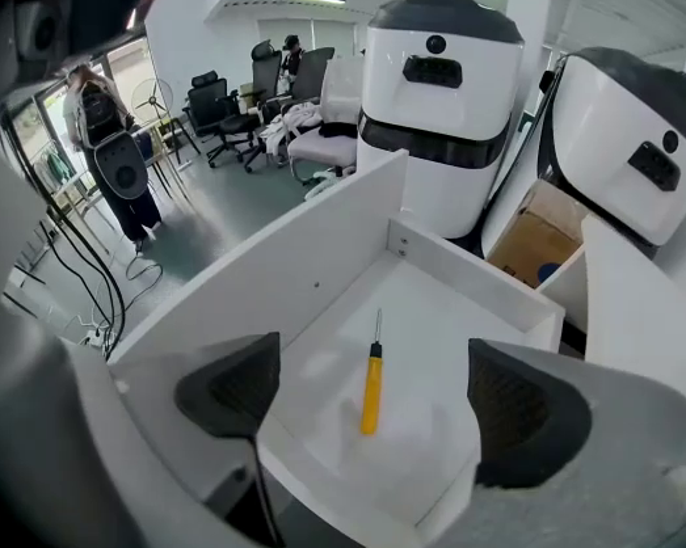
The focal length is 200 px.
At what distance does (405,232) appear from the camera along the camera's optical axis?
296 millimetres

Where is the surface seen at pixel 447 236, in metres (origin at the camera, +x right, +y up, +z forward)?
(0.437, 0.150, 0.745)

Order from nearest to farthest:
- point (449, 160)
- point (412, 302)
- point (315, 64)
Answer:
1. point (412, 302)
2. point (449, 160)
3. point (315, 64)

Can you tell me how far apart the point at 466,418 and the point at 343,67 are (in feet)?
5.200

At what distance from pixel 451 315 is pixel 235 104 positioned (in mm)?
2482

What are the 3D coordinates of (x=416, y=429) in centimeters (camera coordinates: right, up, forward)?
(8.5, -20.2, 21.4)

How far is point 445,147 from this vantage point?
0.469 meters

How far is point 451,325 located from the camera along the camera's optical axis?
0.274 meters

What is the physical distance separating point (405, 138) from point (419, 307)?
52.4 centimetres

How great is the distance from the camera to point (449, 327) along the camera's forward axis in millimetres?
273

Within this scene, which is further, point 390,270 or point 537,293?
point 390,270

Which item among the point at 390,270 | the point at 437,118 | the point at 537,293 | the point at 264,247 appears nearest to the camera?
the point at 264,247

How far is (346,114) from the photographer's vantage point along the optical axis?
1.011m

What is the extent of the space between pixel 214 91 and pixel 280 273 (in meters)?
2.752

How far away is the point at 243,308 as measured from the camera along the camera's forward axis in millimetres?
182

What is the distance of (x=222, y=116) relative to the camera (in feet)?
5.170

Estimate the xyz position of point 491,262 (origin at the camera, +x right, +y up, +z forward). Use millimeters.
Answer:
(325, 17, 367)

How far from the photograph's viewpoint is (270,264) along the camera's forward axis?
0.176 m

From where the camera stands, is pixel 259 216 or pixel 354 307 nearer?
pixel 354 307

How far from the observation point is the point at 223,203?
149.3cm

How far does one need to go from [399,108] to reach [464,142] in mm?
224

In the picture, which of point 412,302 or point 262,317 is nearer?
point 262,317

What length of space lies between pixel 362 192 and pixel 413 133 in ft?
1.543
